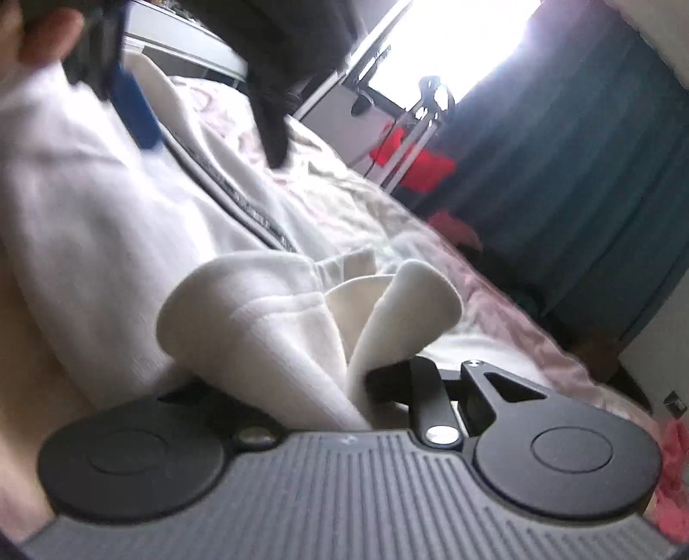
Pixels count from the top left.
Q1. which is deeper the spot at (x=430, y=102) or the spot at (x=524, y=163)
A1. The spot at (x=524, y=163), by depth.

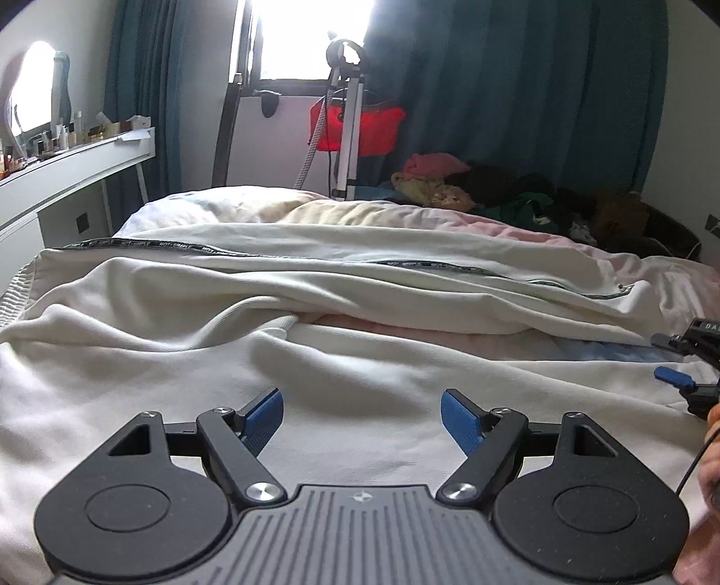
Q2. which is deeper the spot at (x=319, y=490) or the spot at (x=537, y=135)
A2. The spot at (x=537, y=135), by depth.

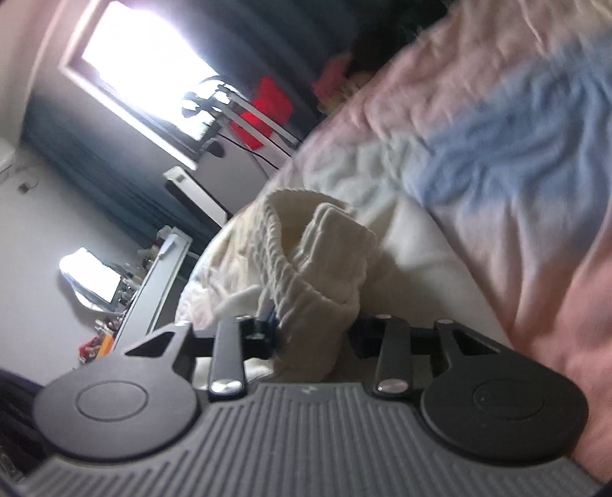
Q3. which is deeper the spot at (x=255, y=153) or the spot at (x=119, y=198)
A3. The spot at (x=119, y=198), by depth.

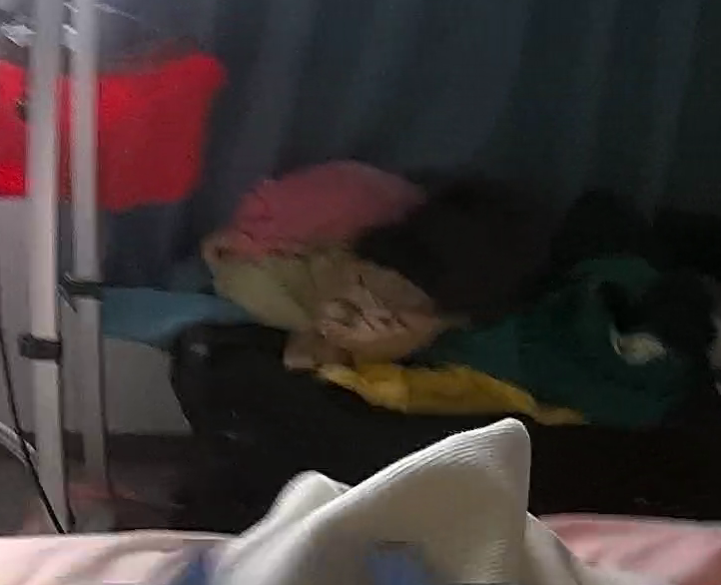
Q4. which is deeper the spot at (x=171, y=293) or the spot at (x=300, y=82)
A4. The spot at (x=300, y=82), by depth.

